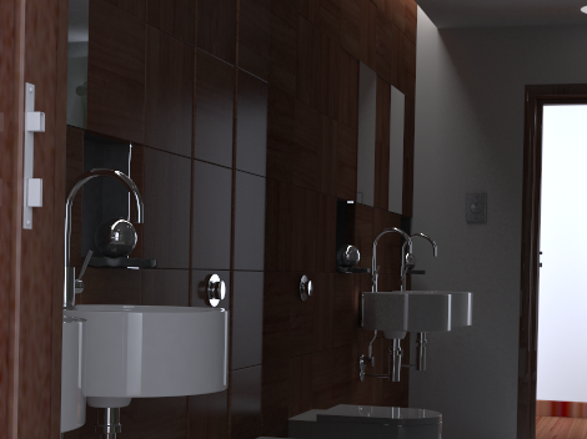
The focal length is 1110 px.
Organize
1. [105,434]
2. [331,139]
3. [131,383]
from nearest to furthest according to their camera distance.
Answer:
1. [131,383]
2. [105,434]
3. [331,139]

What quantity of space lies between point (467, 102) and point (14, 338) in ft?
8.91

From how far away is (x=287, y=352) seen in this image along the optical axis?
12.2ft

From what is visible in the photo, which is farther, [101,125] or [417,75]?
[417,75]

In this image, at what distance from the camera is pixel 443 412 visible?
3.56 m

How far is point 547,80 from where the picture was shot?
3.51 metres

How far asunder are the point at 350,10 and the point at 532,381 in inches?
53.6

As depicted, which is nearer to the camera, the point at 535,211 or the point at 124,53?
the point at 124,53

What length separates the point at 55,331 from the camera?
3.84ft

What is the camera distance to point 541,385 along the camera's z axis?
11.4ft

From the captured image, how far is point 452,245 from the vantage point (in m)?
3.58

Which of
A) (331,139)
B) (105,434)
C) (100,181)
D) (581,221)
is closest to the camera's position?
(105,434)

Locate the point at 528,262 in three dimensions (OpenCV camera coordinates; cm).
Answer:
(75, 14, 350)

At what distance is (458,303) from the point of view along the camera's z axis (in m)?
3.56

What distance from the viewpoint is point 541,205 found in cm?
350

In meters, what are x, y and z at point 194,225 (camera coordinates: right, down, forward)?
(-0.28, 0.02, 3.21)

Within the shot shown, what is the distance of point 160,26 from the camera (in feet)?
9.85

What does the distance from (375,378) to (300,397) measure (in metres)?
0.27

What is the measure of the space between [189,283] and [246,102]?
27.9 inches

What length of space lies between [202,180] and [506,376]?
3.78ft

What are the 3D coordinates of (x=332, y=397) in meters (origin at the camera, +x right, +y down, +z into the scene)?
(0.13, 0.60, 3.67)

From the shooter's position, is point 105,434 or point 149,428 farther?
point 149,428

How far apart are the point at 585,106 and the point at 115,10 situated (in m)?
1.53
